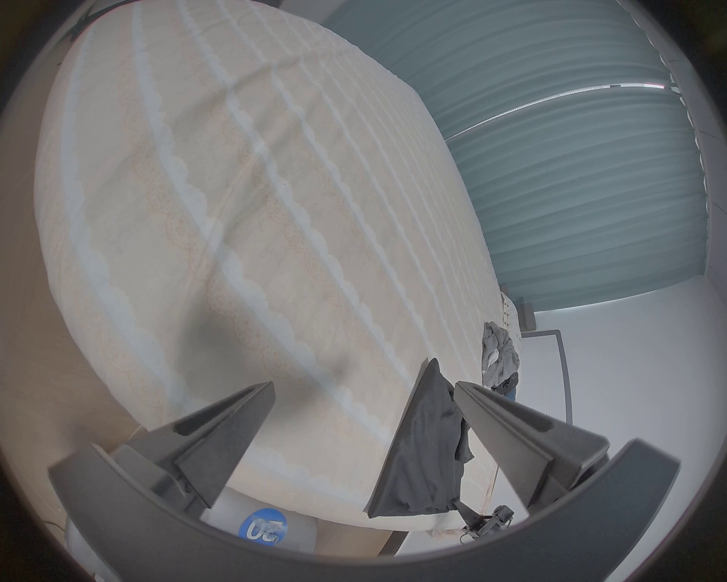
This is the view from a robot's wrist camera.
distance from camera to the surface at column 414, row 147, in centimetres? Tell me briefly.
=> The surface at column 414, row 147 appears at a camera distance of 42.8 cm.
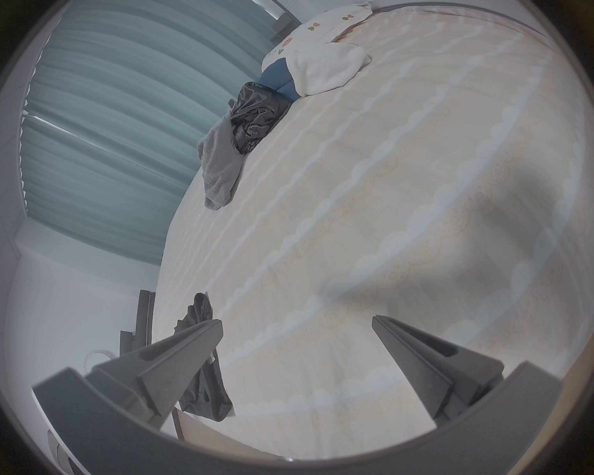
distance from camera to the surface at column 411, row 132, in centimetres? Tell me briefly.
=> The surface at column 411, row 132 appears at a camera distance of 12.2 cm.
